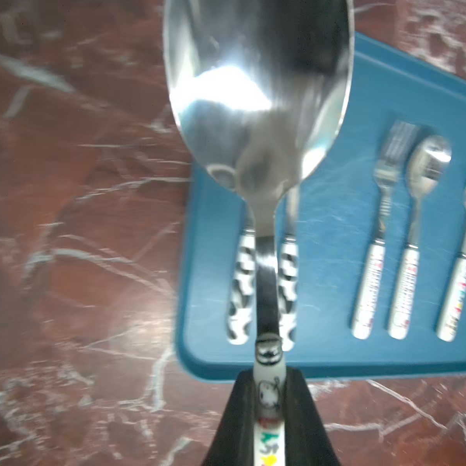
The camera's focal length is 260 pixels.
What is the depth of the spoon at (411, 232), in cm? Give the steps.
True span ≈ 17.6 cm
Edge pixels: (387, 329), (436, 134)
Span in pixels = sqrt((436 - 387)^2 + (329 - 134)^2) = 201 px
Depth = focal length * true span / span in pixels = 260 * 17.6 / 201 = 22.8 cm
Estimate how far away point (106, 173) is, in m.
0.177
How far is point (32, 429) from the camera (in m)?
0.185
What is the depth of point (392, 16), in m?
0.224
